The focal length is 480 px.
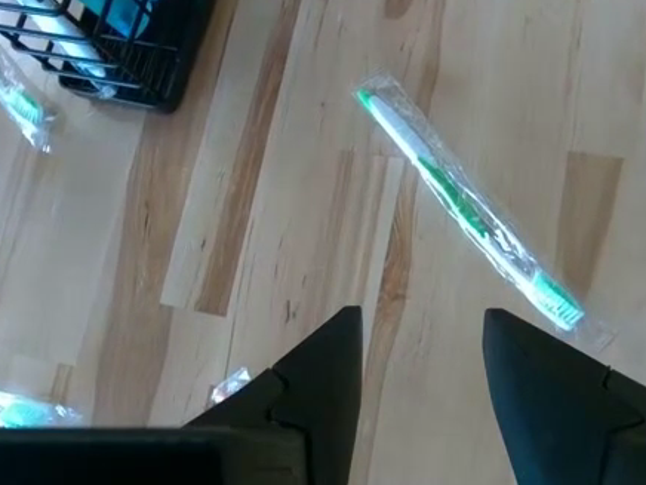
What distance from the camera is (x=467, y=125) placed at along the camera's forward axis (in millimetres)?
282

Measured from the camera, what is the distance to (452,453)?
24.8 centimetres

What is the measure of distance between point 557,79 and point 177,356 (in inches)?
11.08

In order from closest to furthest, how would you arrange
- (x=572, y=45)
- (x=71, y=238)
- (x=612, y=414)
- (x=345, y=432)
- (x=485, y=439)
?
1. (x=612, y=414)
2. (x=345, y=432)
3. (x=485, y=439)
4. (x=572, y=45)
5. (x=71, y=238)

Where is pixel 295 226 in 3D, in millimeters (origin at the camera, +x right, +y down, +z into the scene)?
(-16, -10, 294)

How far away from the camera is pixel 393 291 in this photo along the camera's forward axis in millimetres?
272

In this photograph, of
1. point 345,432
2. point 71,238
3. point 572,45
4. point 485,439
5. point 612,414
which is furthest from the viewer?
point 71,238

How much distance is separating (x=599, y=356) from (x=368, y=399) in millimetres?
127

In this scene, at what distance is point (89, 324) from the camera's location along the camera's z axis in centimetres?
31.1

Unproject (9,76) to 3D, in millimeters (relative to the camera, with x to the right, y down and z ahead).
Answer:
(-216, -115, 358)

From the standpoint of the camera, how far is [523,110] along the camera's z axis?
0.276 metres

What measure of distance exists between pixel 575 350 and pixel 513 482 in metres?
0.201

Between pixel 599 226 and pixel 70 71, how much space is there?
1.120ft

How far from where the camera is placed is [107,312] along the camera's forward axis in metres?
0.310

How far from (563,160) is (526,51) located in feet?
0.241

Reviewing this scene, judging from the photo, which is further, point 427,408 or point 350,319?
point 427,408

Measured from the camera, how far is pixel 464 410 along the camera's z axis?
25.1 centimetres

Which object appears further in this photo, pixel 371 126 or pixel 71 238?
pixel 71 238

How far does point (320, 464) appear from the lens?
0.066 meters

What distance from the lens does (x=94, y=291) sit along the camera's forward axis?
0.315m

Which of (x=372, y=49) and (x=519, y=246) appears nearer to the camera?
(x=519, y=246)

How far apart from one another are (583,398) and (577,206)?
0.751 ft

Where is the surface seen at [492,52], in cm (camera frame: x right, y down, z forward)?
(10.5, -11.7, 28.7)
